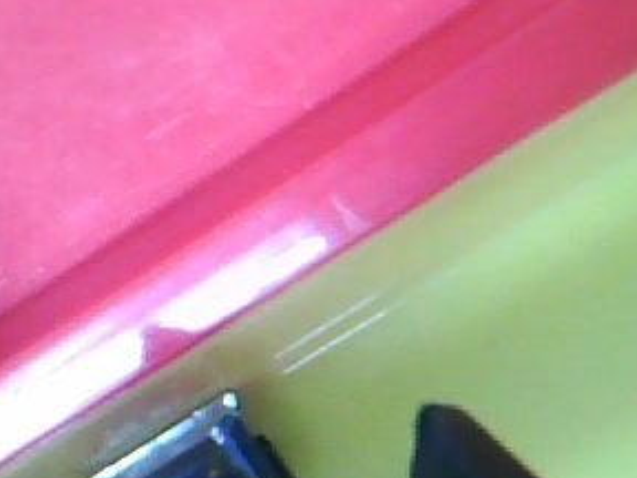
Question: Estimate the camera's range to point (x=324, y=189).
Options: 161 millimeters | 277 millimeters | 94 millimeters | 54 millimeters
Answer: 161 millimeters

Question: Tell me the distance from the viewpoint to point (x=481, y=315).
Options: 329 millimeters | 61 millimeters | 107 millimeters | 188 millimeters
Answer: 188 millimeters

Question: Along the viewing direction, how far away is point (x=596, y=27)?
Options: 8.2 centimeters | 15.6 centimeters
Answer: 15.6 centimeters

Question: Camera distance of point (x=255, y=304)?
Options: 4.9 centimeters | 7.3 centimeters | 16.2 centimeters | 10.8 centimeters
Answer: 16.2 centimeters

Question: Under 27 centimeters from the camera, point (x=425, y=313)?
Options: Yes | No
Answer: Yes

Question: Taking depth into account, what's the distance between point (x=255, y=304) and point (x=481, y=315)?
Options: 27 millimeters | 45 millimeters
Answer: 45 millimeters

